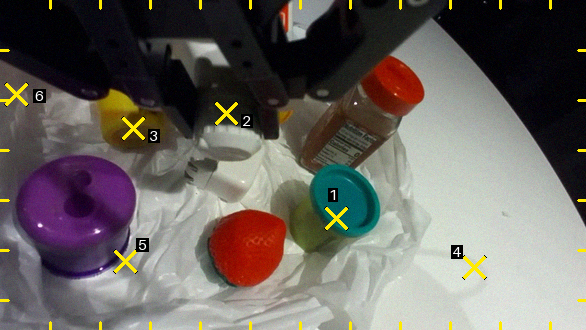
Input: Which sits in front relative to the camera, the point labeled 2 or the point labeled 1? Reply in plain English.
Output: That's the point labeled 2.
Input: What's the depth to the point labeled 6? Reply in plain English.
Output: Estimated at 0.202 metres.
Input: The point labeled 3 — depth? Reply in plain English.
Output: Estimated at 0.209 metres.
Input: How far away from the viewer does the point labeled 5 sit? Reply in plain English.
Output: Maybe 0.193 metres.
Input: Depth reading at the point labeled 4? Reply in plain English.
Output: Depth: 0.324 metres.
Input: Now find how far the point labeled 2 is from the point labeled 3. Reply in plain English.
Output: About 0.091 metres.
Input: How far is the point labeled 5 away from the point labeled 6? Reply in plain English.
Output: Best guess: 0.120 metres.
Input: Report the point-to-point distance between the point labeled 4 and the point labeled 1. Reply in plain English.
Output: Somewhere around 0.197 metres.
